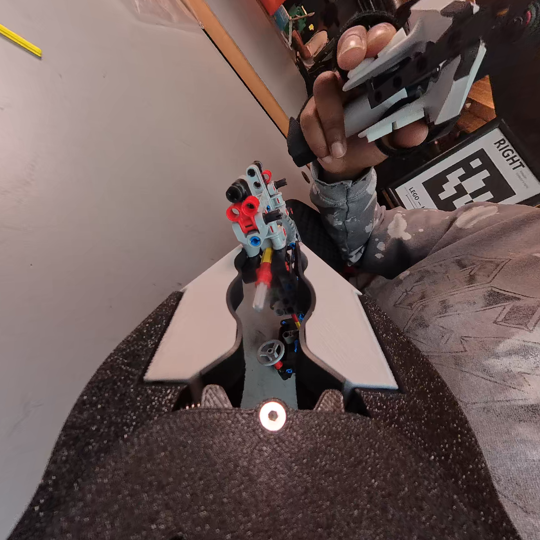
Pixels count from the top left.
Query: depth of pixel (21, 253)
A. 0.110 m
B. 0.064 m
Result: A
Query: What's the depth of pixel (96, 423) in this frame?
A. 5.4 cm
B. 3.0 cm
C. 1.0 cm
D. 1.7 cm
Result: A
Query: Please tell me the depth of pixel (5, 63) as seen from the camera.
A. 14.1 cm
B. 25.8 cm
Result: A
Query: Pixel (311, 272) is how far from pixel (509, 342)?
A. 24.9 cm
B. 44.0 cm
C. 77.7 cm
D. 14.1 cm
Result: A
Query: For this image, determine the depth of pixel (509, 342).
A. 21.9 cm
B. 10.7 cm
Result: A
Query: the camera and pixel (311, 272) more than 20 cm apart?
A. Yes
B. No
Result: B
